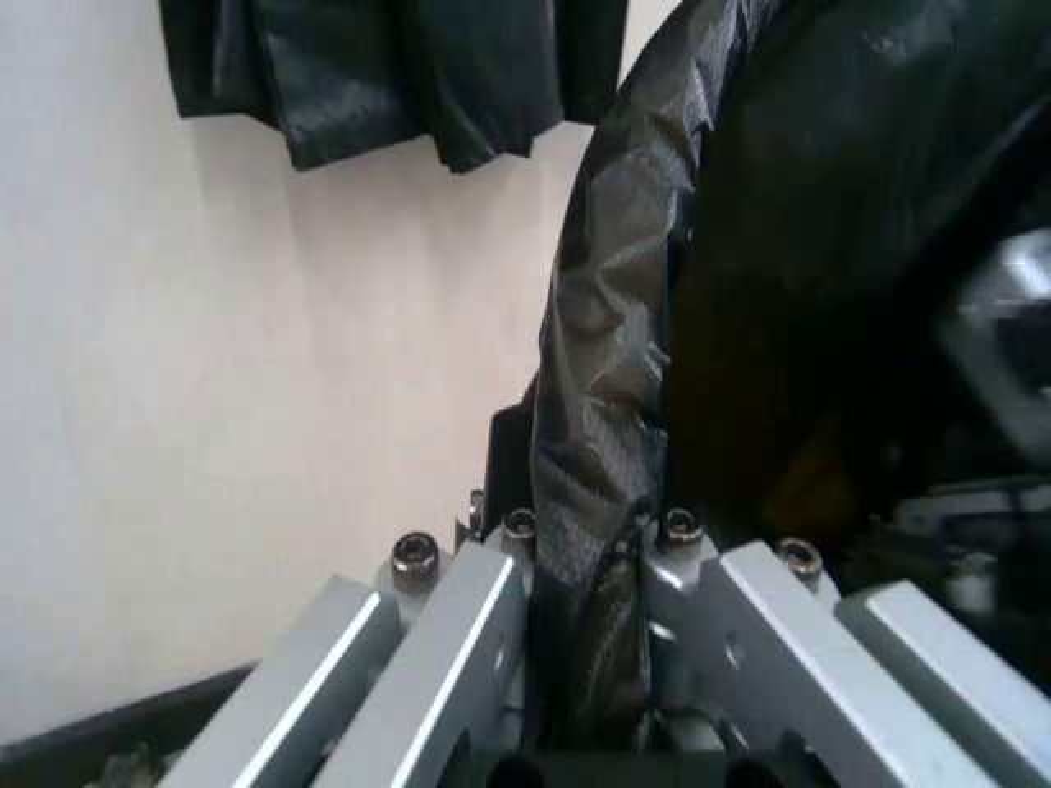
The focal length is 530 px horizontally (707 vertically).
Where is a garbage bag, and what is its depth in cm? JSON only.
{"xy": [483, 58], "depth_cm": 33.4}
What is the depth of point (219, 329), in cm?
36.9
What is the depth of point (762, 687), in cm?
7.1
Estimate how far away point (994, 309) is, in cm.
14.7
